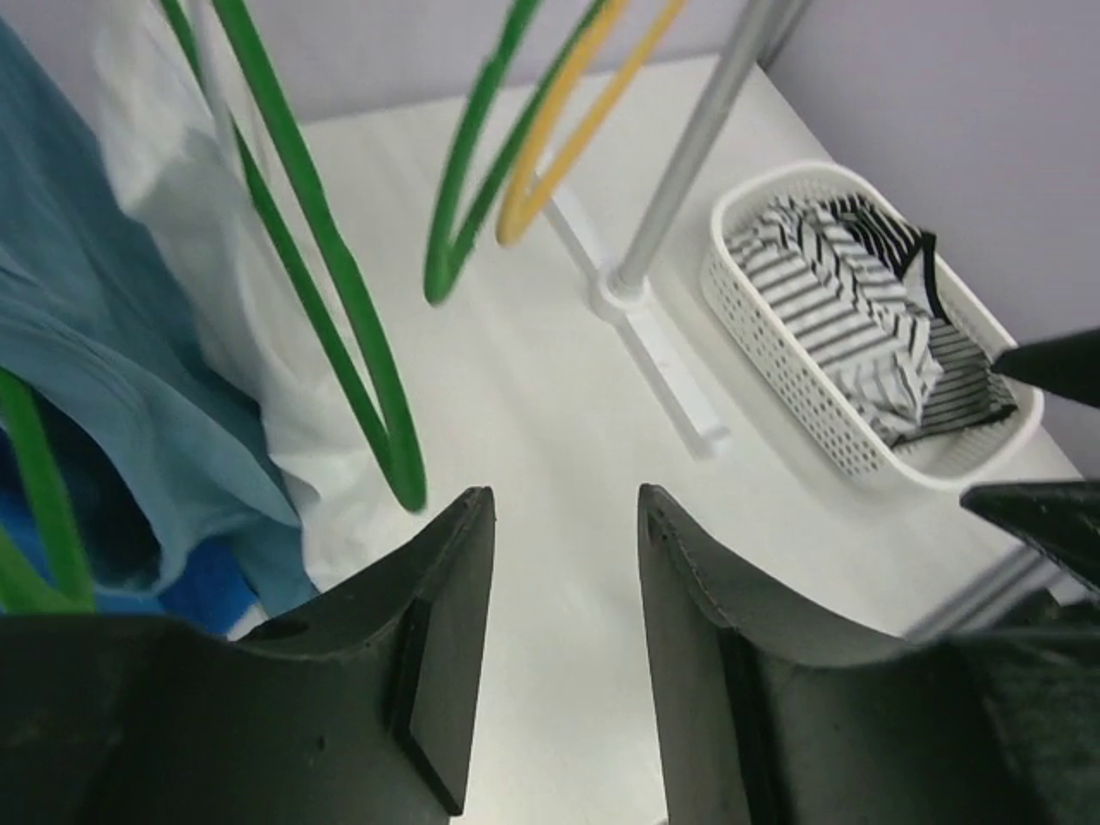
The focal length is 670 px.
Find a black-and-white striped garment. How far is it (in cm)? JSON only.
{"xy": [827, 287], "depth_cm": 66.6}
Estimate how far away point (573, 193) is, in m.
0.706
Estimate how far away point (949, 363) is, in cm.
68.2
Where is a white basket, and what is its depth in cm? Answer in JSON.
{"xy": [941, 463], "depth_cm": 67.0}
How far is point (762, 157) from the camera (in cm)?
83.4
